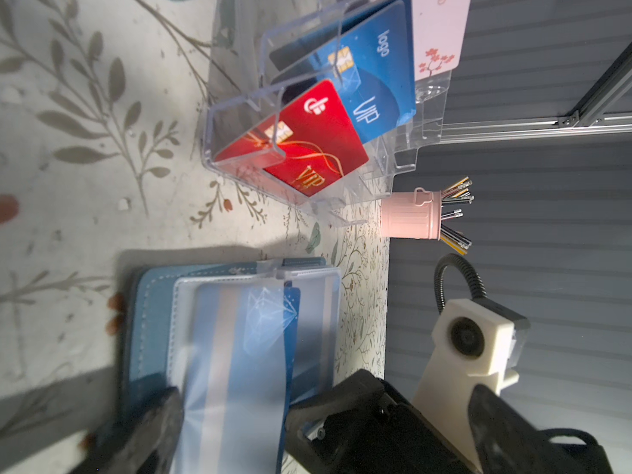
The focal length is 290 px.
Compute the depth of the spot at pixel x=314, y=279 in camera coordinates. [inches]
6.6 in
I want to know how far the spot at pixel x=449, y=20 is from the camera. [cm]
13.4 cm
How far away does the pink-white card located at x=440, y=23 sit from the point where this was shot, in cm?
13.6 cm
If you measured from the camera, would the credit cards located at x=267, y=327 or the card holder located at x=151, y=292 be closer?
The card holder
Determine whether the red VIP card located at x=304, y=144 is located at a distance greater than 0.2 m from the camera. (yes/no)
No
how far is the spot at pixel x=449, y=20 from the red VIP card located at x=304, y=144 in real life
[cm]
8.8 cm
